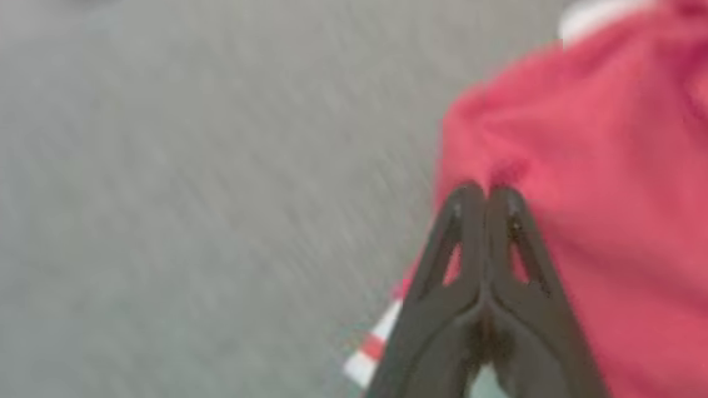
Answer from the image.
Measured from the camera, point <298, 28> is 181 mm away.
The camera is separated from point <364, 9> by 183 mm.
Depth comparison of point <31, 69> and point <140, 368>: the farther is point <31, 69>.
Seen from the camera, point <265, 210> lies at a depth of 160 mm.
